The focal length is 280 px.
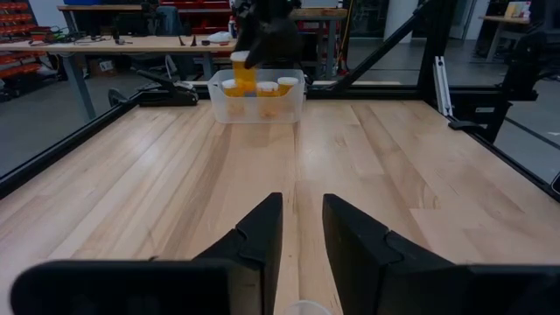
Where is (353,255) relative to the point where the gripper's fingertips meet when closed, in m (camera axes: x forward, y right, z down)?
(-0.035, 0.009, 0.006)

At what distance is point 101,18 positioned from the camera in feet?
11.143

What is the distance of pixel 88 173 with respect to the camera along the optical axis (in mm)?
425

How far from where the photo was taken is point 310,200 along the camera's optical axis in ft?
1.206

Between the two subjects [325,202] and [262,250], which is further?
[325,202]

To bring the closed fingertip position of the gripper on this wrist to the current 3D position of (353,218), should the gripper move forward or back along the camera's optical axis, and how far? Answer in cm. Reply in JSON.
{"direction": "back", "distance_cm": 2.7}

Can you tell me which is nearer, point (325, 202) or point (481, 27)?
point (325, 202)

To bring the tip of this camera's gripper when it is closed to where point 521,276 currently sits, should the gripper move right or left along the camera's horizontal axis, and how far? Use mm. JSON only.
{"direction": "right", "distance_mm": 20}

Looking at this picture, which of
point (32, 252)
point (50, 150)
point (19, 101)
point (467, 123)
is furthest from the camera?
point (19, 101)

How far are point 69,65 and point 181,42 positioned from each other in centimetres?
113.8

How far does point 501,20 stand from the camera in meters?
3.460

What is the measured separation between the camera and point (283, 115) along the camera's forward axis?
58.2 cm

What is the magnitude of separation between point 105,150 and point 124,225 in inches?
8.89

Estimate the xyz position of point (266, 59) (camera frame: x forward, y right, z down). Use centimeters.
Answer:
(51.2, -2.8, -18.2)

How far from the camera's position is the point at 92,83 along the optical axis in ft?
11.582

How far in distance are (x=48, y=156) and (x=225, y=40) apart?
1.912 meters

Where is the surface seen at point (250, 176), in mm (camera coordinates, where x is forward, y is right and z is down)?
(418, -46, 23)

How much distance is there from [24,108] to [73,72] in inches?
50.92

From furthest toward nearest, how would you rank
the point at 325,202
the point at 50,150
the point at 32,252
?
the point at 50,150 → the point at 32,252 → the point at 325,202

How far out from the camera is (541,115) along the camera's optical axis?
2.638 metres

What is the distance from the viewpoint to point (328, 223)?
0.096m

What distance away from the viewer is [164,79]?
69.1 centimetres

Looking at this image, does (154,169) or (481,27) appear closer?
(154,169)

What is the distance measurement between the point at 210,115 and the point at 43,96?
407.8 cm

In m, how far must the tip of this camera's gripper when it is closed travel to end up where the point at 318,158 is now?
0.358

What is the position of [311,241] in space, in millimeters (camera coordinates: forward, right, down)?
(306, 31, 87)

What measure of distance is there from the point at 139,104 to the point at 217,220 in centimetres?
50.4
